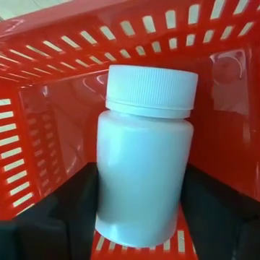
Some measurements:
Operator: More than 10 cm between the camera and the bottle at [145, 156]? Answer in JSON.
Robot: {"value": false}
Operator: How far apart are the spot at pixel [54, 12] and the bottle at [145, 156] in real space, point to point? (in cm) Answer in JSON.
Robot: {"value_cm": 5.3}
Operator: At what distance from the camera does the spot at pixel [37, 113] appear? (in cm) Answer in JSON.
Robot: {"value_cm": 13.2}
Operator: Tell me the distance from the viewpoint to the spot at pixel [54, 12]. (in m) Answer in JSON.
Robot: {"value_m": 0.067}
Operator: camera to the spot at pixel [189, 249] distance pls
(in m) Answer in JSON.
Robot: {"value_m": 0.129}
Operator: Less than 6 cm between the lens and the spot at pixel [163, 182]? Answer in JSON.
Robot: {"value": false}
